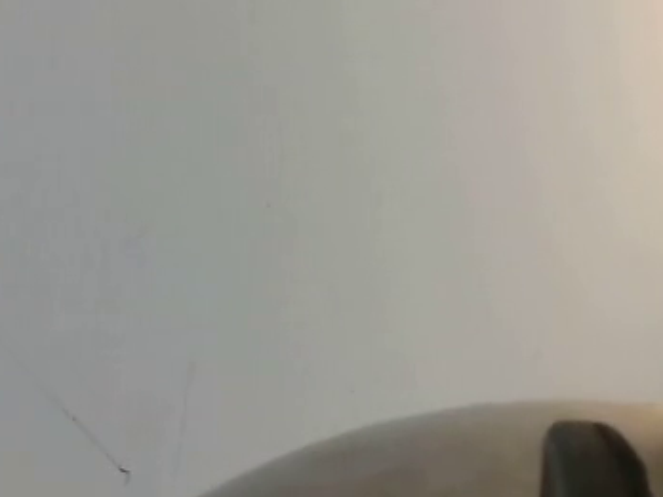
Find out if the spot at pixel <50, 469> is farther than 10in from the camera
Yep
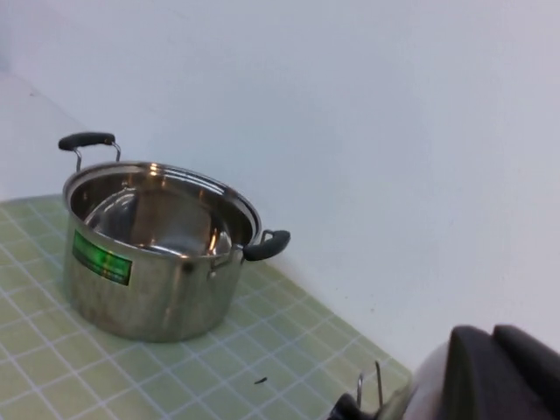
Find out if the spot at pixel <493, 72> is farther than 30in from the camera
Nope
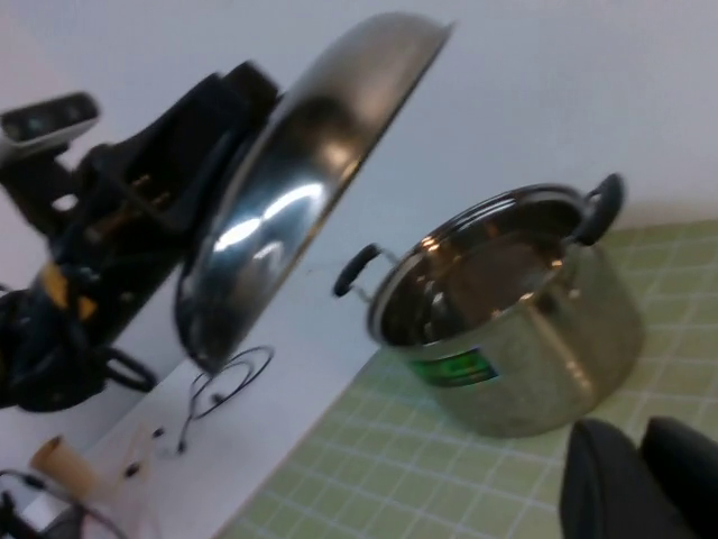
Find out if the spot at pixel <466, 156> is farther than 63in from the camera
Nope
